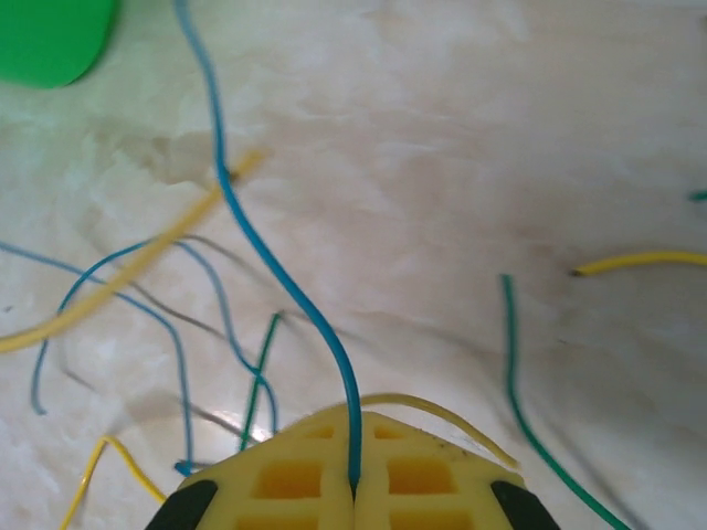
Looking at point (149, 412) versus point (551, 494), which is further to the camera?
point (149, 412)

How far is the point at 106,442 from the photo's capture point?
0.644 feet

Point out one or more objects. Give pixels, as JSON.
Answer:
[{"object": "blue wire", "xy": [282, 283]}]

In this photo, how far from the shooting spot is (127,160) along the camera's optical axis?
205mm

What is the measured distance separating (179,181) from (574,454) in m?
0.19

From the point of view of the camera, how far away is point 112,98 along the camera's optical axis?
211 millimetres

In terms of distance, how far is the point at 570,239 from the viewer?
0.478 ft

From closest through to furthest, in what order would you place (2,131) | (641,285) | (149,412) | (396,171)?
(641,285) → (396,171) → (149,412) → (2,131)

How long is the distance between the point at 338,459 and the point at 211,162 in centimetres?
15.6

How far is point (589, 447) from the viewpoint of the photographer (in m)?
0.14

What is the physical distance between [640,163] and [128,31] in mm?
231

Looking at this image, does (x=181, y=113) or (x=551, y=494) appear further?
(x=181, y=113)

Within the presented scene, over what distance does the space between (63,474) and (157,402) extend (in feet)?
0.21

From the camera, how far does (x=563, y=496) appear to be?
0.14m

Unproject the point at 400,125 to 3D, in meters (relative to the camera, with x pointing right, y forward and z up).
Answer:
(0.018, 0.167, 0.055)

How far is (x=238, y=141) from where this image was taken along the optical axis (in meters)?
0.19

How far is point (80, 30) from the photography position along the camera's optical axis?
0.19 meters

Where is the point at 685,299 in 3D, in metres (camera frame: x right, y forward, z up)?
(0.104, 0.135, -0.009)
